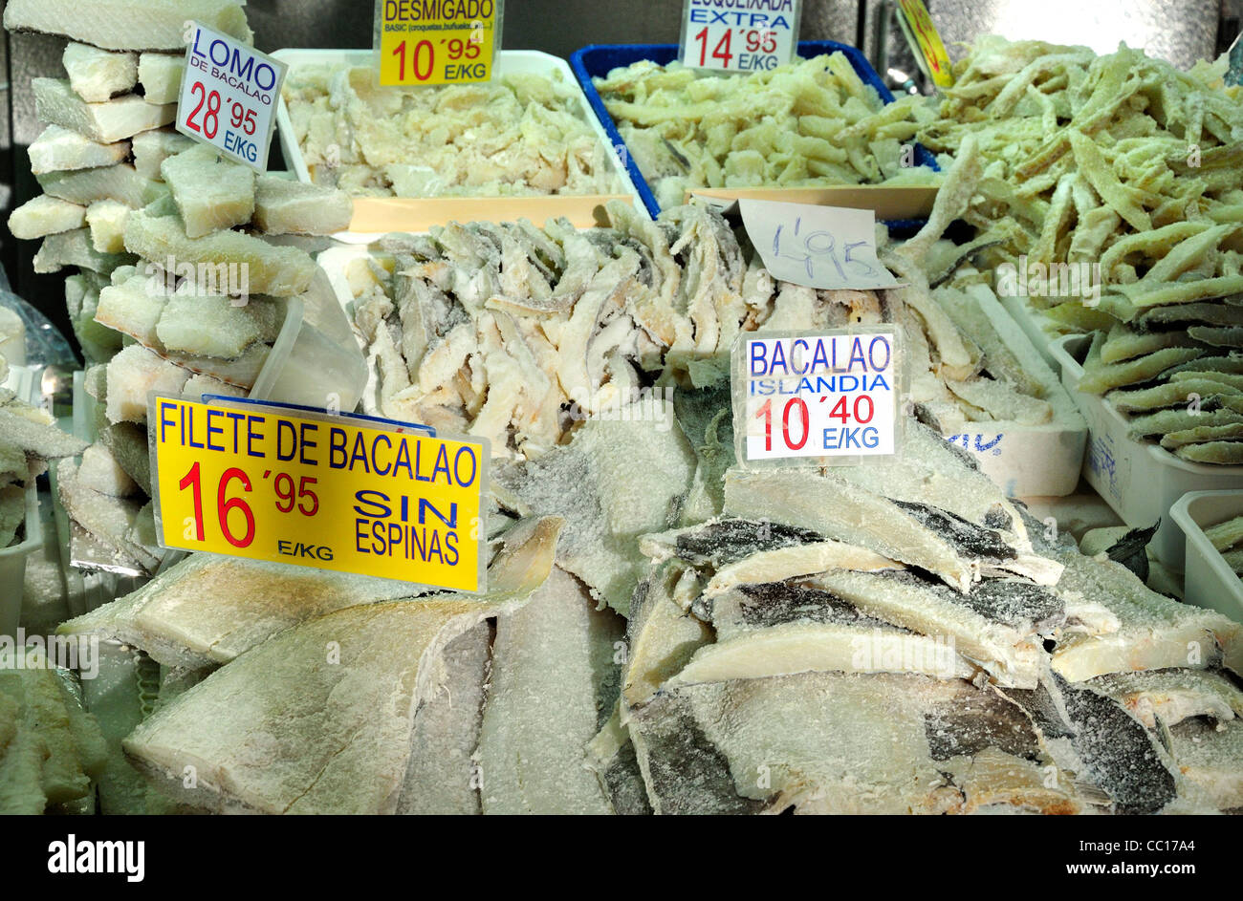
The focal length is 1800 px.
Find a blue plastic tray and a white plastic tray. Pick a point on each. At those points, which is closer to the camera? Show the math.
Blue plastic tray: at (664, 56), depth ≈ 199.3 cm
White plastic tray: at (463, 205), depth ≈ 154.7 cm
Compare the depths: 154.7 < 199.3
Answer: white plastic tray
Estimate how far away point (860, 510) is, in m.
1.061
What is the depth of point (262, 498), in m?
1.059
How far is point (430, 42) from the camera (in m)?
1.706
